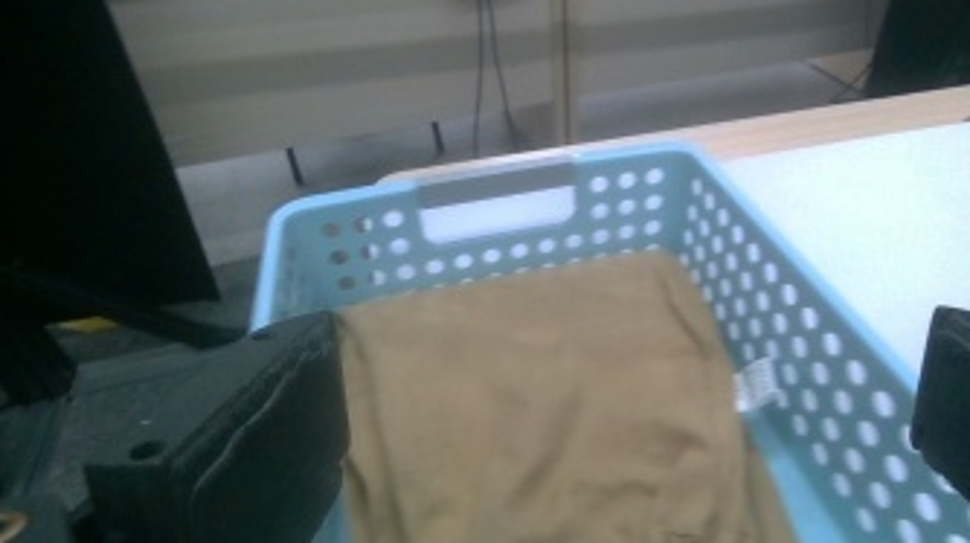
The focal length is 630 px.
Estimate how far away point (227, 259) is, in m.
1.465
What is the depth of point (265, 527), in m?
0.070
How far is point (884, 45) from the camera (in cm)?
149.9
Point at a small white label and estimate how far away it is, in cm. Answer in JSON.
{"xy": [756, 384], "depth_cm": 26.6}
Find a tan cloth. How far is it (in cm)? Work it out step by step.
Position in the image: (567, 515)
Opposite edges: (349, 516), (743, 446)
Size in the image = sqrt((743 - 349)**2 + (516 - 446)**2) = 400 px
Real size ~ 15.5 cm
Depth = focal length * real size / size in the image = 630 * 15.5 / 400 = 24.4 cm
